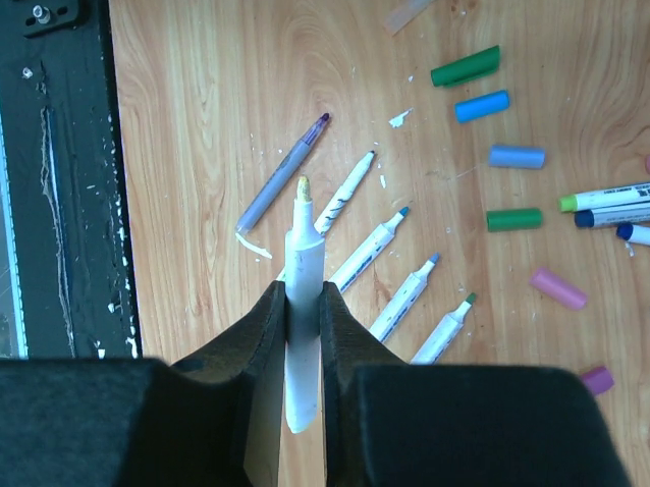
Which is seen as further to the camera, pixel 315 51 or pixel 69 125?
pixel 69 125

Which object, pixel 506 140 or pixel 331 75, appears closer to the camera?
pixel 506 140

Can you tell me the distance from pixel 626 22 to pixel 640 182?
0.094 m

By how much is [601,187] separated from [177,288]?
303 millimetres

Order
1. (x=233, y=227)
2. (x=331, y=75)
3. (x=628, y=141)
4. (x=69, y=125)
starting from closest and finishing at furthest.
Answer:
1. (x=628, y=141)
2. (x=331, y=75)
3. (x=233, y=227)
4. (x=69, y=125)

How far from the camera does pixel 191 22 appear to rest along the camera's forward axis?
1.004 feet

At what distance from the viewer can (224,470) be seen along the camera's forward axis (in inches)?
2.40

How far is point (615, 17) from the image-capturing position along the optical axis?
231 millimetres

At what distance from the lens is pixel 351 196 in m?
0.276

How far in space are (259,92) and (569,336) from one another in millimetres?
266

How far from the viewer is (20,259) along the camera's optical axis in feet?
1.167

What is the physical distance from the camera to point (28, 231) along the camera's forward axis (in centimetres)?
35.2

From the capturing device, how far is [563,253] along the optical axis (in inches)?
9.54

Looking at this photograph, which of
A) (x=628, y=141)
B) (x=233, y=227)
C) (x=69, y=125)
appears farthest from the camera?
(x=69, y=125)

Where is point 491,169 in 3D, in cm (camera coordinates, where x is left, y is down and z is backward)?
(-10.6, -4.7, -25.2)

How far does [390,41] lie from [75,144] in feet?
0.897

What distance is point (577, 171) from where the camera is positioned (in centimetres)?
23.9

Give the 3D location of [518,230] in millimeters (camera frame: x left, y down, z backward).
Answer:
(-122, -8, -249)

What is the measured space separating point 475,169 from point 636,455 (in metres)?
0.196

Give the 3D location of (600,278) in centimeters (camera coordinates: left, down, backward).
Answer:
(-16.6, 2.1, -23.8)

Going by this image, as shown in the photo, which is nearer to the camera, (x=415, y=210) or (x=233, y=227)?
(x=415, y=210)

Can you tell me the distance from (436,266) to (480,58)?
13.2 centimetres

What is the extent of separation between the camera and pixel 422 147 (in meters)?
0.263
